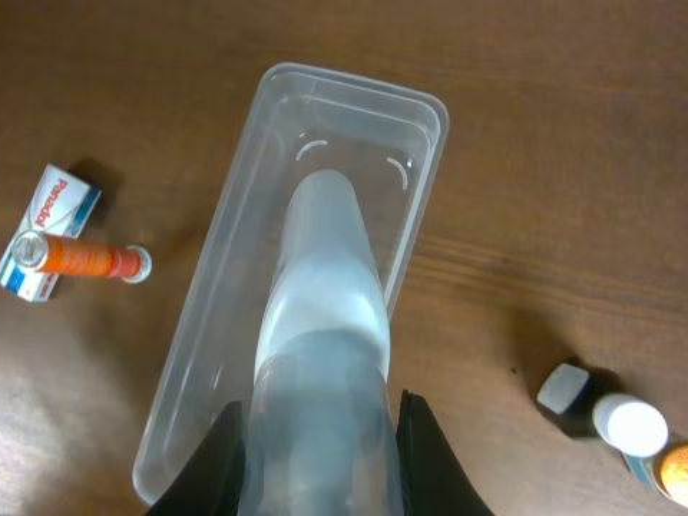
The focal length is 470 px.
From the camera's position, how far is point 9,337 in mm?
425

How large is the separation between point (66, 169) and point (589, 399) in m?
0.48

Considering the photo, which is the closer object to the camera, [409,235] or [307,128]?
[409,235]

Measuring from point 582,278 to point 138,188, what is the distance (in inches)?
15.63

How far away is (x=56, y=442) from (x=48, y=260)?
22.6 cm

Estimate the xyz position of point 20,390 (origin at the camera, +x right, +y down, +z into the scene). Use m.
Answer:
(-0.314, 0.129, 0.419)

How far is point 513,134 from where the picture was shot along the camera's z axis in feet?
1.33

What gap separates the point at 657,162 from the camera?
1.293 ft

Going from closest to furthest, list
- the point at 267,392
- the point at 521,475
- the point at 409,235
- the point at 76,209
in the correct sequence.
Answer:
the point at 267,392 → the point at 409,235 → the point at 521,475 → the point at 76,209

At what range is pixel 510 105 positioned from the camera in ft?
1.34

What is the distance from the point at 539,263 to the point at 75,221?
0.41 metres

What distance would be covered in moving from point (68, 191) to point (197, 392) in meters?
0.22

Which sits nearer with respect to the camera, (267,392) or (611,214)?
(267,392)

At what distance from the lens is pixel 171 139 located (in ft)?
1.41

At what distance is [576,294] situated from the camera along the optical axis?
0.39 m

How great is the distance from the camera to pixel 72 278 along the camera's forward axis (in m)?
0.42

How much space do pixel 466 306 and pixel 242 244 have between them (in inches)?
7.87

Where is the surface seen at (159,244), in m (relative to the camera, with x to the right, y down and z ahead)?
(-0.173, -0.013, 0.422)

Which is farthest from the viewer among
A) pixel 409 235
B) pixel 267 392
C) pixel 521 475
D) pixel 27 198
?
pixel 27 198

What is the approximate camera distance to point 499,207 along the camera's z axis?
40.0cm

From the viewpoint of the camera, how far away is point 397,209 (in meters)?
0.41

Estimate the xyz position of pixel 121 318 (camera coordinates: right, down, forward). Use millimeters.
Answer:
(-210, 57, 418)

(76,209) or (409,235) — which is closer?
(409,235)
